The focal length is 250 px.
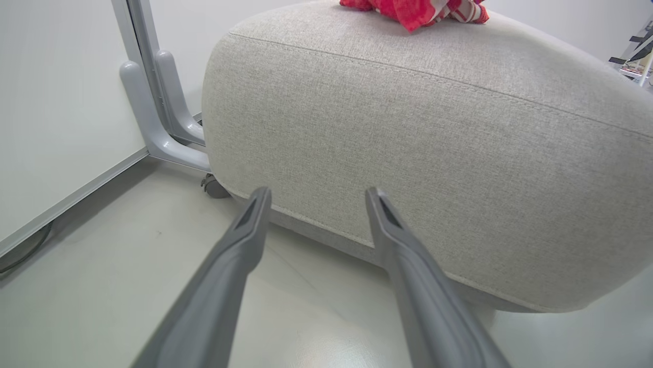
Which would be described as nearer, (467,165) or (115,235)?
(467,165)

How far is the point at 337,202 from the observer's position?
1.013 feet

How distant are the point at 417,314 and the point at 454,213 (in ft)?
0.75

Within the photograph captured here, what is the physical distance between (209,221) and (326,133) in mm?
339

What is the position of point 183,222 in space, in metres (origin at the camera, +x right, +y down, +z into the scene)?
(-0.269, 0.087, 0.472)

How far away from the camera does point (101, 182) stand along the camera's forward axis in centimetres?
43.0

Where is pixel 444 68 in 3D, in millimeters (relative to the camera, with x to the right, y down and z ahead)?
(109, -99, 225)

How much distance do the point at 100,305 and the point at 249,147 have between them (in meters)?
0.32

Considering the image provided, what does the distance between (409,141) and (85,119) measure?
48.3 cm

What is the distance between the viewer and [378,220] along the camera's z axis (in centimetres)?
8.2

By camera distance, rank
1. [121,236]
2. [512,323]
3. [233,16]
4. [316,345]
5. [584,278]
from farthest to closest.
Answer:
[233,16] > [121,236] > [512,323] > [316,345] > [584,278]

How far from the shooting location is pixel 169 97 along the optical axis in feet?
1.69

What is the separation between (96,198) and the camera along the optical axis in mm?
489

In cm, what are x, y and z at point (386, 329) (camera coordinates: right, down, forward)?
(9.3, 22.7, 36.6)

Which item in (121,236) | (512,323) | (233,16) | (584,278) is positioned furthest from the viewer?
(233,16)

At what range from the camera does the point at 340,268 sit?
1.432 feet

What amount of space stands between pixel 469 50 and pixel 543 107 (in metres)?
0.09

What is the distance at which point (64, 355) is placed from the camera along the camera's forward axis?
291mm

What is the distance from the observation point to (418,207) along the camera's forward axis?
0.27 metres

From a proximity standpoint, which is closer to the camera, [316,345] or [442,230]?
[442,230]

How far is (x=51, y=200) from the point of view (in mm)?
360

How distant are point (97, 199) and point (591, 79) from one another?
770mm

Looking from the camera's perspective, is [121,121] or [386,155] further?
[121,121]
